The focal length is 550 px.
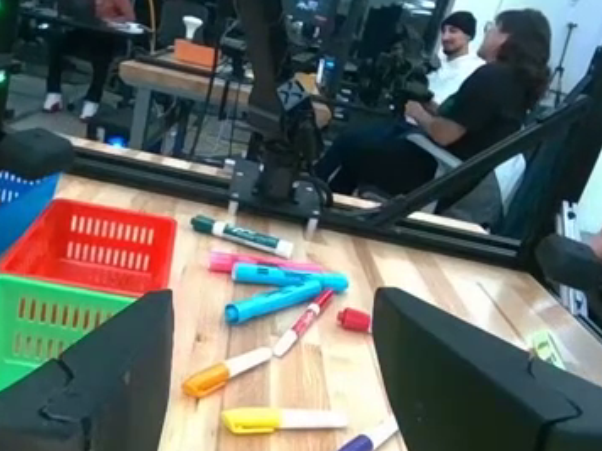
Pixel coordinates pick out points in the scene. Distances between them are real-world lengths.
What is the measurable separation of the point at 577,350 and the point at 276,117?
40.9 centimetres

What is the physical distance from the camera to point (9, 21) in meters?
0.403

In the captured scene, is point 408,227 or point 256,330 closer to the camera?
point 256,330

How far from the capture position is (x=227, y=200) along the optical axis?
72.9 centimetres

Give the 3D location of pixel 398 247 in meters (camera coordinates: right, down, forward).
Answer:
(0.126, 0.029, 0.749)

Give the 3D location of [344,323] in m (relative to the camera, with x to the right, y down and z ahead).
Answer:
(0.038, 0.090, 0.512)

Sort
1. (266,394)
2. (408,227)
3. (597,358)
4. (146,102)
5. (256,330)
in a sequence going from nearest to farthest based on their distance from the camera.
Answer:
(266,394) → (256,330) → (597,358) → (408,227) → (146,102)

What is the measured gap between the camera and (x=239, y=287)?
531mm

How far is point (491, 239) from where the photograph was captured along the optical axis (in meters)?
0.819

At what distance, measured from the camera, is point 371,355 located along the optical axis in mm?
478

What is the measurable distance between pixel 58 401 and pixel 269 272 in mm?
486

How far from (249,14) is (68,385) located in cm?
58.6

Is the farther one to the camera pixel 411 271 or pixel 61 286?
pixel 411 271

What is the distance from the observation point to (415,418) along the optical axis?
0.092m

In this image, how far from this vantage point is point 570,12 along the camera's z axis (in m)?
3.753

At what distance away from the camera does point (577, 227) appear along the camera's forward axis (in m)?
0.744

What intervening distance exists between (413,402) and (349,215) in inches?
26.31

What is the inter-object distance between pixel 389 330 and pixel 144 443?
1.82 inches

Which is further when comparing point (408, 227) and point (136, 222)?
point (408, 227)

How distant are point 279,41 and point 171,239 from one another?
280 mm

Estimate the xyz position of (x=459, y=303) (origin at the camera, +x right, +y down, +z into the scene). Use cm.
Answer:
(17.1, 8.6, 63.2)

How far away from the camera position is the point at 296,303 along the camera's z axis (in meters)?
0.524

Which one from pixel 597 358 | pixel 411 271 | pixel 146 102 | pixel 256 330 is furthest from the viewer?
pixel 146 102
